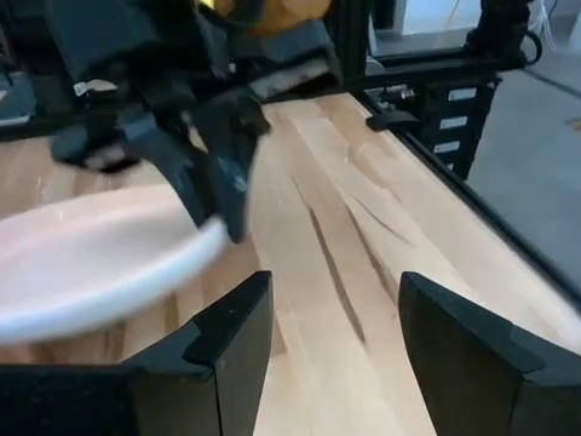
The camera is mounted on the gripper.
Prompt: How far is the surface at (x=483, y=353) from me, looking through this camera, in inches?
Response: around 2.5 inches

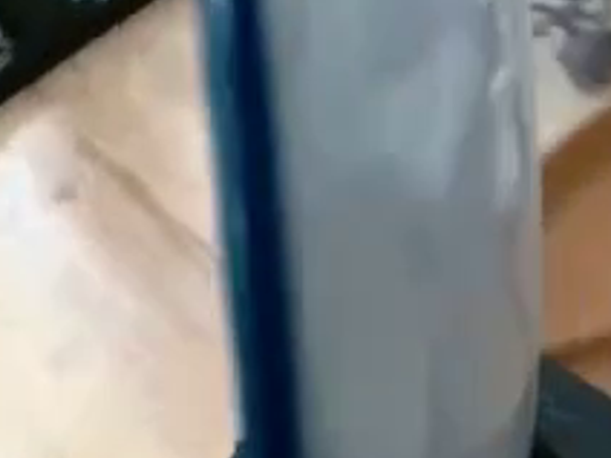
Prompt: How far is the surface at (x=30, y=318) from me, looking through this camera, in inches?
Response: around 16.6 inches

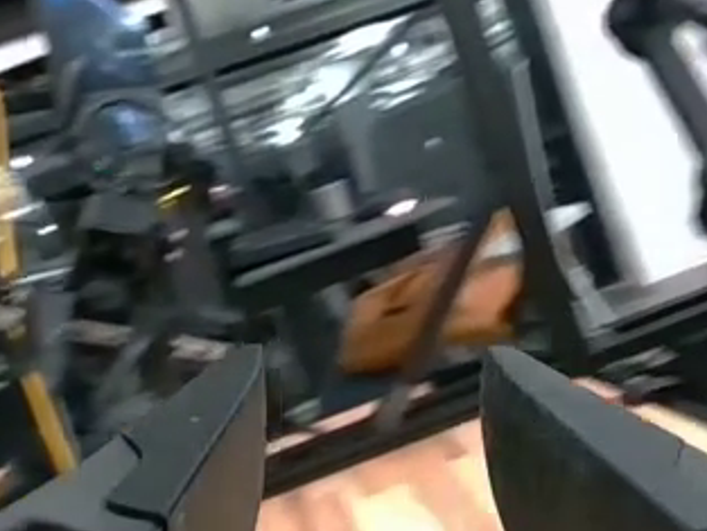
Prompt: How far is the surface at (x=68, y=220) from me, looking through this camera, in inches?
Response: around 18.3 inches

